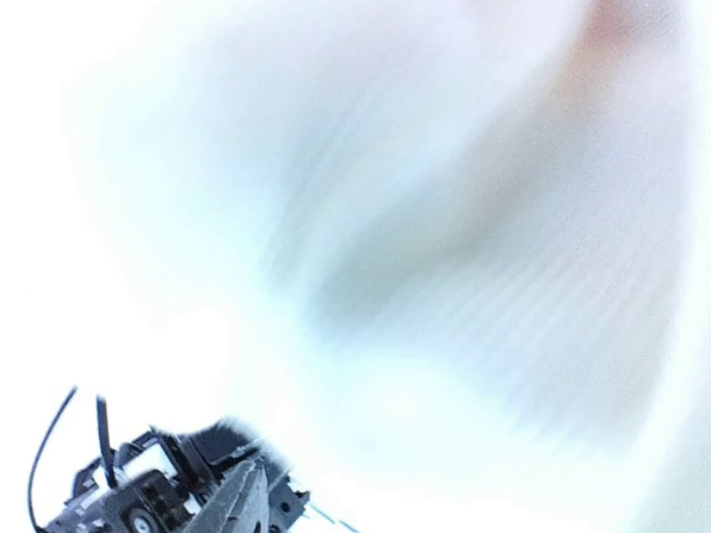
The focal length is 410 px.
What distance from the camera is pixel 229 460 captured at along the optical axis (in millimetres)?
174

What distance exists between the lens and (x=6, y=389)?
41.4 centimetres

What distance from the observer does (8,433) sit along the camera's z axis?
1.395 feet

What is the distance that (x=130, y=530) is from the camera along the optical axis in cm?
11.1
